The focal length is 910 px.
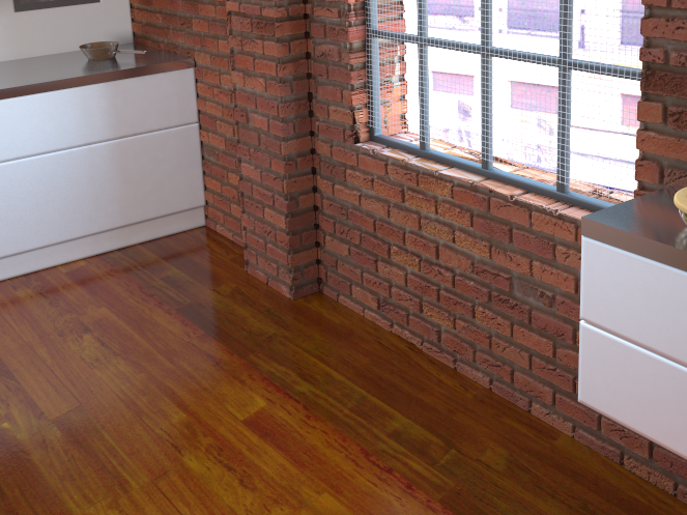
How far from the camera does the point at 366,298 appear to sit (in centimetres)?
359

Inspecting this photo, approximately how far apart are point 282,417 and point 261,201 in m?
1.10

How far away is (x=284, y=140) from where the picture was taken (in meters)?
3.55

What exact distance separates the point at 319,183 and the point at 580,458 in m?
1.45

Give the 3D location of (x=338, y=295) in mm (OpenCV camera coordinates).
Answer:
(-23, 151, 3772)

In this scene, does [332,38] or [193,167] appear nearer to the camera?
[332,38]

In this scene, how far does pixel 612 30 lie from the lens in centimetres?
622

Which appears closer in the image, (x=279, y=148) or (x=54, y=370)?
(x=54, y=370)

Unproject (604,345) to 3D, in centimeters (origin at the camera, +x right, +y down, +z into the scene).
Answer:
(60, 20, 219)

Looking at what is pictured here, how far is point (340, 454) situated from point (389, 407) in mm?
290

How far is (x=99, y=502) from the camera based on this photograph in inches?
104

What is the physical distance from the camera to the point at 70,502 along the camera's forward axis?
2656 mm

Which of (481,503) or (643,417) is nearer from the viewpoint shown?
(643,417)

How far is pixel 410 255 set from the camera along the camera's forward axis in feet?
10.8

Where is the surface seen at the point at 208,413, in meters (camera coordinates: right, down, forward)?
(-0.44, 0.50, 3.04)

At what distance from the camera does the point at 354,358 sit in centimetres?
335

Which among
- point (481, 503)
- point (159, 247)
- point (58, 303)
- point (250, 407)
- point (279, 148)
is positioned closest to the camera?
point (481, 503)

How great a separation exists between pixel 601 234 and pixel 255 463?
127cm

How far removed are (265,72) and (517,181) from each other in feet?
3.82

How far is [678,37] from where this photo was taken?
217 cm

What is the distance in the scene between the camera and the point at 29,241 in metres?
4.08

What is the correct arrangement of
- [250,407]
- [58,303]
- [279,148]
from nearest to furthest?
[250,407] → [279,148] → [58,303]

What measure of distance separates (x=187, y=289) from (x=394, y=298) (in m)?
0.98
